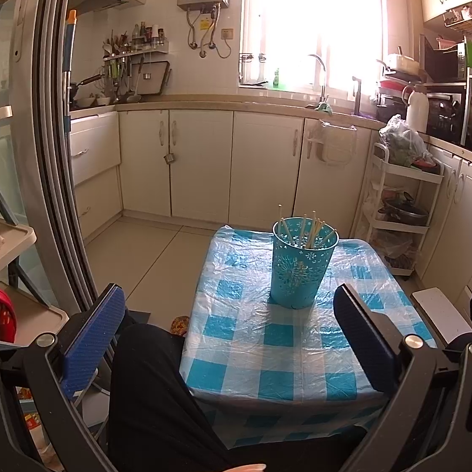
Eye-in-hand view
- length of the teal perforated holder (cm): 20
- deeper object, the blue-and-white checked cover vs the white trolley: white trolley
